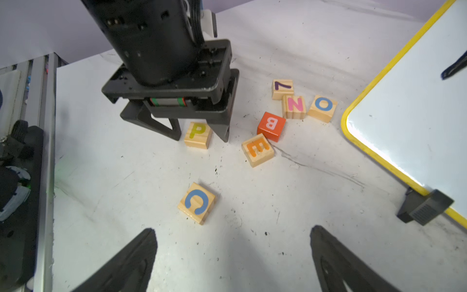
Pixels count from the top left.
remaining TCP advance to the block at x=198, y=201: 6.5 centimetres
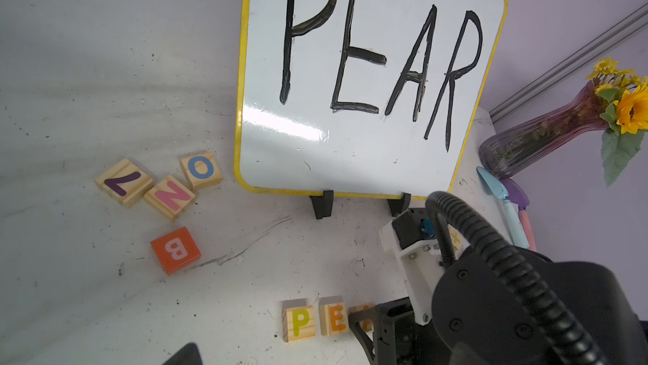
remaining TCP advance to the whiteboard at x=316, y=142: 22.6 centimetres
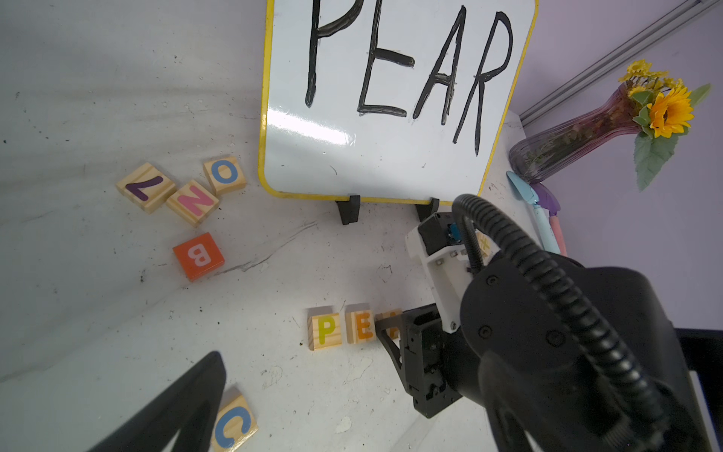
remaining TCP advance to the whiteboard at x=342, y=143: 22.6 centimetres
